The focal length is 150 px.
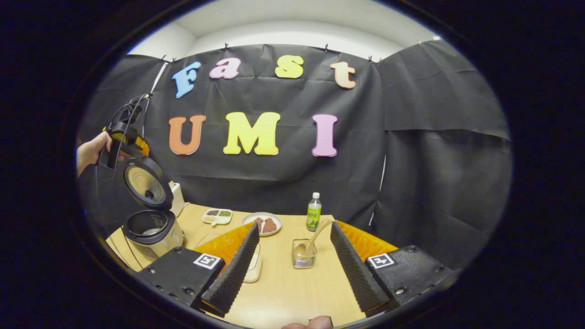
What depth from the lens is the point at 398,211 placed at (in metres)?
0.74

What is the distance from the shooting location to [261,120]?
0.88m

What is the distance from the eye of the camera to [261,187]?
3.000 feet

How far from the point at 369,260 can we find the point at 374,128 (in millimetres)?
1087

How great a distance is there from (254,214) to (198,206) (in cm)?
39.4

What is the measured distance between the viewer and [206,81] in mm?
728

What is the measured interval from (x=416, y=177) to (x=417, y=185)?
0.06m

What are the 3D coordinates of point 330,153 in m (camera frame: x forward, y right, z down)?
(0.928, 0.241, -0.098)

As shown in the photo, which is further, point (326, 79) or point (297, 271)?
point (326, 79)

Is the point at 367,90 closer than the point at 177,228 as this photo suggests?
No

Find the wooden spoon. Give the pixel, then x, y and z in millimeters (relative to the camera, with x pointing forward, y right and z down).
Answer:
(313, 237), at (430, 65, 266)

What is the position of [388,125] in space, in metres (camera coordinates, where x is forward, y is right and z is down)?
(0.881, 0.704, -0.352)

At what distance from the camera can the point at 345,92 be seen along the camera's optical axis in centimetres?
90.3

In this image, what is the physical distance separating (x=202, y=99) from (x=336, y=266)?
127.1cm

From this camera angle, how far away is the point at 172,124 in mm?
713

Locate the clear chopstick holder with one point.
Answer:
(303,259)

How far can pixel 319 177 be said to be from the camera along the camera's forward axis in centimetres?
93.8

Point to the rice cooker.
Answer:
(148, 228)

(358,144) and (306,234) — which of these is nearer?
(306,234)

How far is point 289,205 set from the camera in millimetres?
946
